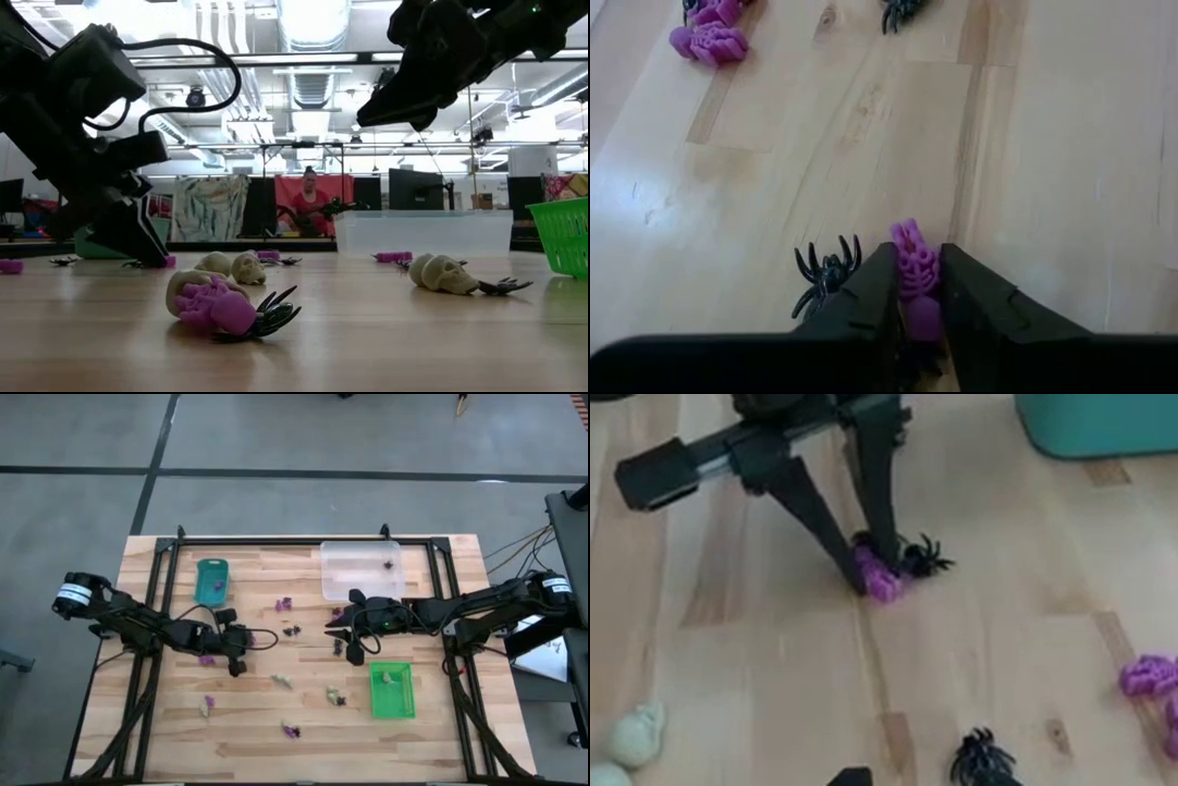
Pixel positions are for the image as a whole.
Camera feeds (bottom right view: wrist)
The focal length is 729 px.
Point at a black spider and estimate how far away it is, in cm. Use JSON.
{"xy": [981, 755], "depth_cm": 29.4}
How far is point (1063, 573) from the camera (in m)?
0.364
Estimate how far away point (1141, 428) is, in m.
0.405
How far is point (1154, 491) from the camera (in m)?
0.405
